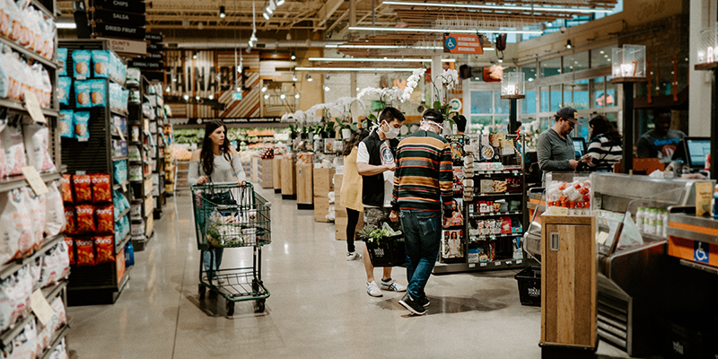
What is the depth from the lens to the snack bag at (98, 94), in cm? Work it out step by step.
Edge pixels: (97, 78), (98, 106)
Real span across the line of sight ≈ 25.1 cm
Apparent span = √((98 - 97)² + (106 - 78)²) = 28 px
Focal length ≈ 560 px
Depth = focal length · real span / apparent span = 560 · 25.1 / 28 = 502.0 cm
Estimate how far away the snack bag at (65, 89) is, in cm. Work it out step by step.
Edge pixels: (64, 76), (64, 105)
Real span across the line of sight ≈ 25.6 cm
Apparent span = 105 - 76 = 29 px
Depth = focal length · real span / apparent span = 560 · 25.6 / 29 = 494.3 cm
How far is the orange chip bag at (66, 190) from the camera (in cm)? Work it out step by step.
Edge pixels: (65, 173), (68, 203)
Real span across the line of sight ≈ 25.8 cm
Apparent span = √((68 - 65)² + (203 - 173)²) = 30 px
Depth = focal length · real span / apparent span = 560 · 25.8 / 30 = 481.6 cm
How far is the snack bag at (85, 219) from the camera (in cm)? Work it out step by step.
Edge pixels: (84, 203), (86, 233)
Real span across the line of sight ≈ 26.9 cm
Apparent span = √((86 - 84)² + (233 - 203)²) = 30 px
Depth = focal length · real span / apparent span = 560 · 26.9 / 30 = 502.1 cm
